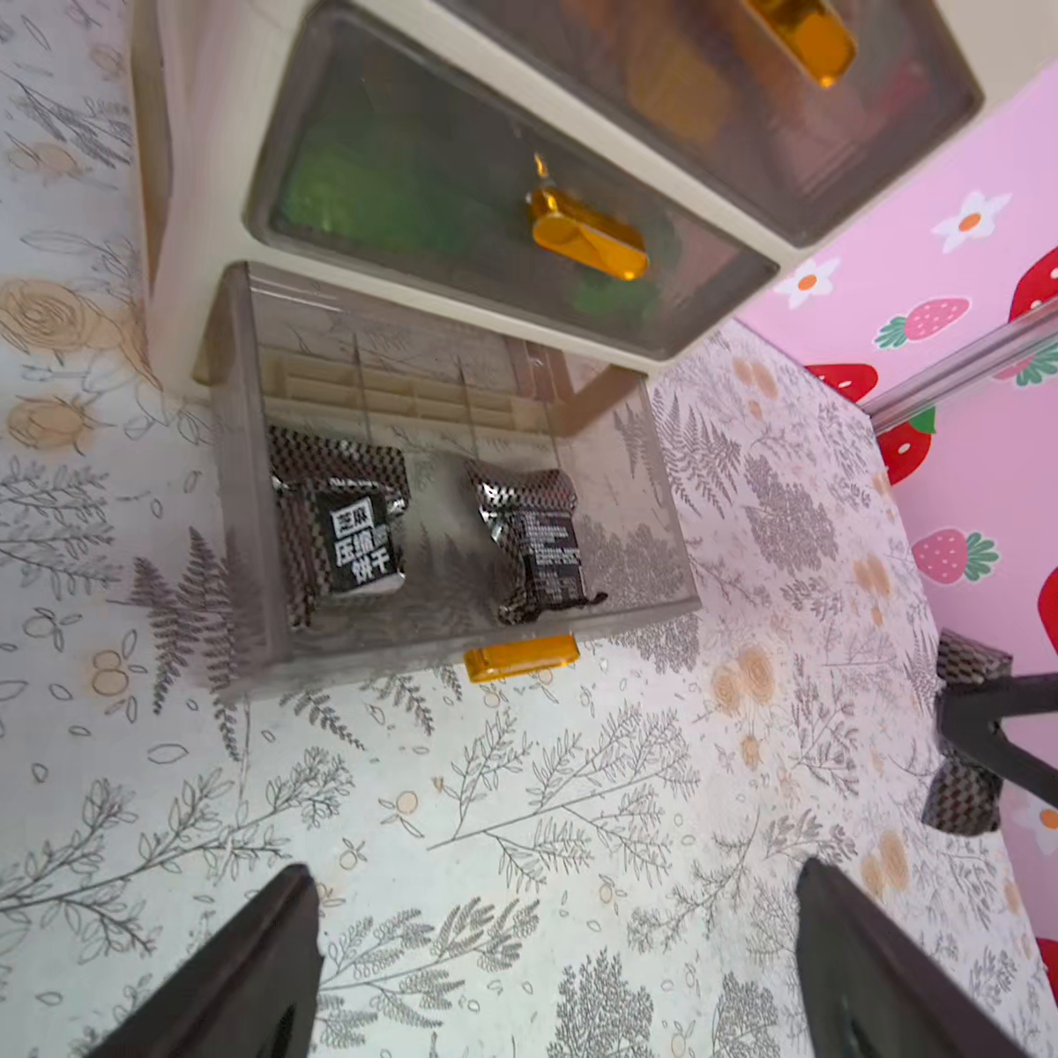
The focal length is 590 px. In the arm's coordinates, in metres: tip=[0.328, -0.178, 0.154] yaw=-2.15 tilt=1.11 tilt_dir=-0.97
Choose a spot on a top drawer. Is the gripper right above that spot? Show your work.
Top drawer: pixel (750, 72)
Spot straight below the gripper: (303, 893)
Gap right in the picture: about 0.024 m
Gap up in the picture: about 0.181 m
Picture right, in the arm's axes = (cos(yaw), sin(yaw)) = (cos(-2.15), sin(-2.15)) = (-0.547, -0.837)
Picture up, in the arm's axes = (-sin(yaw), cos(yaw)) = (0.837, -0.547)
Move = gap right * picture right + gap up * picture up = 0.024 * (-0.547, -0.837) + 0.181 * (0.837, -0.547) = (0.138, -0.119) m
New position = tip + move = (0.328, -0.178) + (0.138, -0.119) = (0.466, -0.297) m
Length of the move = sqrt(0.138^2 + (-0.119)^2) = 0.182 m
Lined up (within 0.02 m)? 0.182 >= 0.02, so no
